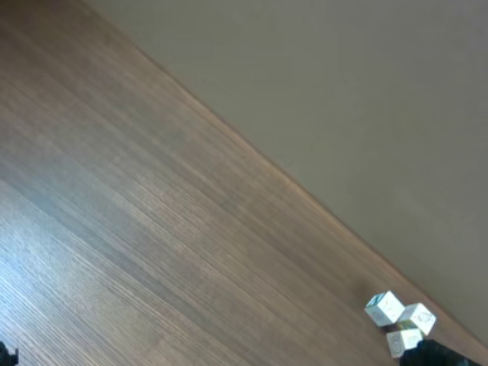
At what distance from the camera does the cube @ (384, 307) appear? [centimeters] Close to 50.5 centimeters.
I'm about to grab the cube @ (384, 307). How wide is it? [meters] Looks like 0.039 meters.
